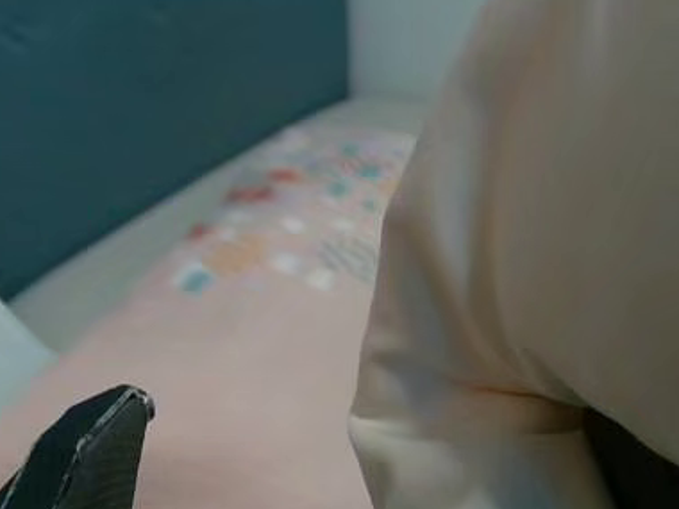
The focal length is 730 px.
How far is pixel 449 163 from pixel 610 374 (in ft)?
0.12

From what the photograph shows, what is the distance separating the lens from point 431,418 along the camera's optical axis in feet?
0.37

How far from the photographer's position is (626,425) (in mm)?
78

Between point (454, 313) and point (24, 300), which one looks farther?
point (24, 300)

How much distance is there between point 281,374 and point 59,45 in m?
0.61

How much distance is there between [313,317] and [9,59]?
0.56 meters

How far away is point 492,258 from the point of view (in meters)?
0.09

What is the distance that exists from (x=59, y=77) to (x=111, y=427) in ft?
3.06

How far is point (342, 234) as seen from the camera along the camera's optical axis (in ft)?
2.12

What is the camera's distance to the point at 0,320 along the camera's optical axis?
2.740 ft

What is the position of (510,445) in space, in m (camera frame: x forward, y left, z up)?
(0.102, -0.024, -0.027)

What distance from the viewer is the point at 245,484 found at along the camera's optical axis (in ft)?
1.55

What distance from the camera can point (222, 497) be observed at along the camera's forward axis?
0.48m

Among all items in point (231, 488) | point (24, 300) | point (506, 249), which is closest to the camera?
point (506, 249)

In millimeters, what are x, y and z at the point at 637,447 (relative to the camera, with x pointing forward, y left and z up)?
(83, -34, -22)

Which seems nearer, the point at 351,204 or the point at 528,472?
the point at 528,472

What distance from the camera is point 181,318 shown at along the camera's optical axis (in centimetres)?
57.3

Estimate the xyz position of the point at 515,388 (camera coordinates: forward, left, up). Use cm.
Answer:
(10.1, -2.4, -1.8)

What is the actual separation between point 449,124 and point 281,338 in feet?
1.50

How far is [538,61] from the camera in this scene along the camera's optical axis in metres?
0.08

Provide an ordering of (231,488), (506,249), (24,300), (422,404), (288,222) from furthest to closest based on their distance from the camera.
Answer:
(24,300) → (288,222) → (231,488) → (422,404) → (506,249)

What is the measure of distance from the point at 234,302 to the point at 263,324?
0.04 meters

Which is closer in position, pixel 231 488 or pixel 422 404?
pixel 422 404
